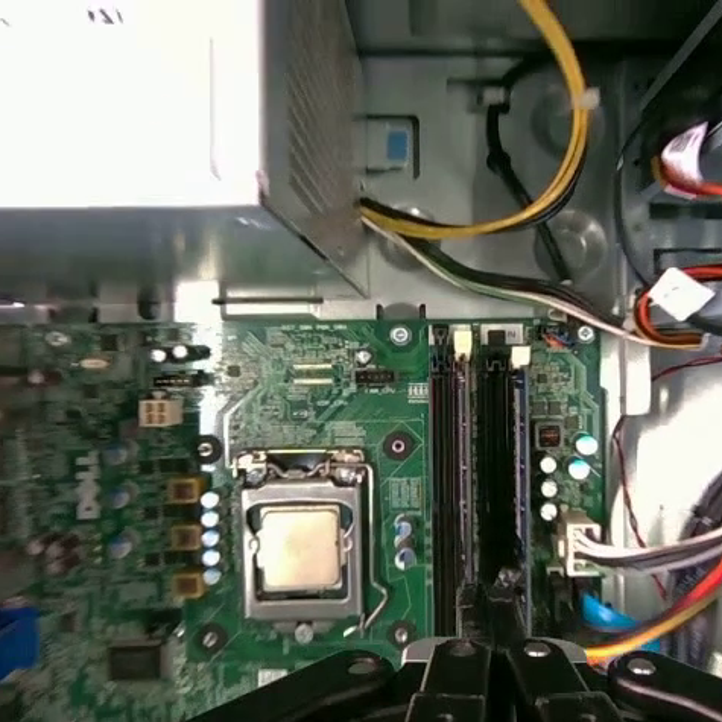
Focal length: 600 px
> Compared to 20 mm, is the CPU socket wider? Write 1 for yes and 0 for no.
1
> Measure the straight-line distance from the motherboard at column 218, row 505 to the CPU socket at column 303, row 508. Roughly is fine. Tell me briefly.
33 mm
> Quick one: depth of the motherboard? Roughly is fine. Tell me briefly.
Roughly 231 mm.
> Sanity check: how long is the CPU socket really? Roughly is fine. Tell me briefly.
64 mm or so.
